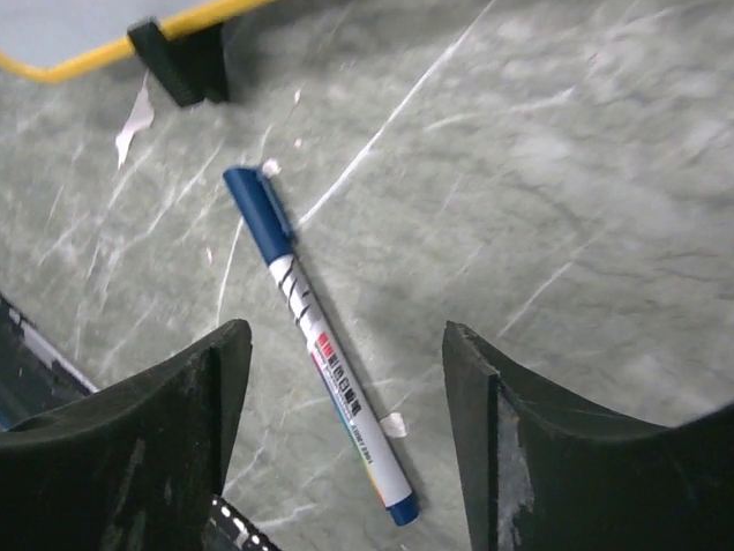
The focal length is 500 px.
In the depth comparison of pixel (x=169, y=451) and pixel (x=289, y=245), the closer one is pixel (x=169, y=451).
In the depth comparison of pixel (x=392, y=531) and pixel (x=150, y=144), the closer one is pixel (x=392, y=531).
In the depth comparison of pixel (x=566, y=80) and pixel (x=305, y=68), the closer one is pixel (x=566, y=80).
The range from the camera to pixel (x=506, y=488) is 0.088 m.
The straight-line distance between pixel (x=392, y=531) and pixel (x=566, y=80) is 0.157 m.
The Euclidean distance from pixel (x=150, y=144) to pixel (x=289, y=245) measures 0.092 m.
